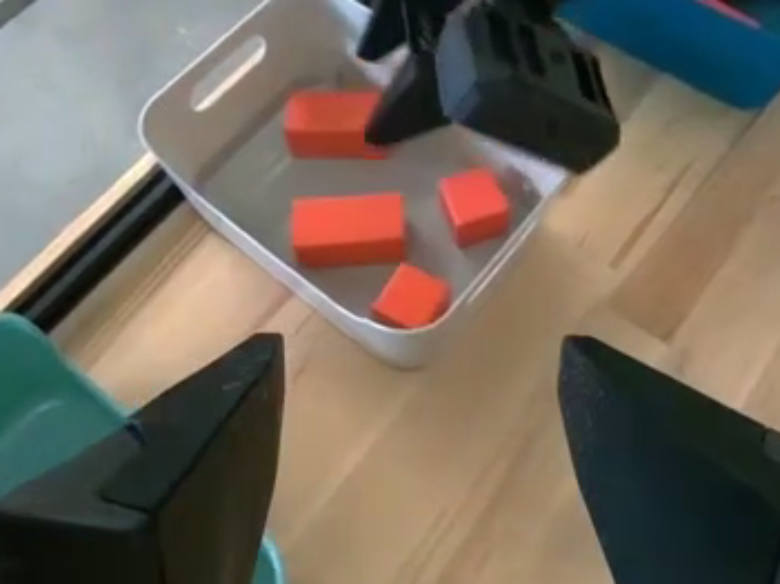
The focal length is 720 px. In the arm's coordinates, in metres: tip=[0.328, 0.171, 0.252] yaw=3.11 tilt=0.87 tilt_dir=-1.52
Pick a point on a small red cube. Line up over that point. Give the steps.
Small red cube: at (470, 192)
Going straight down, the gripper lands at: (444, 560)
Gap right in the picture ≈ 0.022 m
Gap up in the picture ≈ 0.181 m
Picture right, in the arm's axes = (cos(yaw), sin(yaw)) = (cos(3.11), sin(3.11)) = (-1.000, 0.032)
Picture up, in the arm's axes = (-sin(yaw), cos(yaw)) = (-0.032, -1.000)
Move = gap right × picture right + gap up × picture up = 0.022 × (-1.000, 0.032) + 0.181 × (-0.032, -1.000) = (-0.028, -0.180) m
Goal = tip + move = (0.328, 0.171) + (-0.028, -0.180) = (0.300, -0.009) m
Distance to move = √((-0.028)² + (-0.180)²) = 0.182 m
Lined up before the move (within 0.02 m)? 0.182 ≥ 0.02, so no
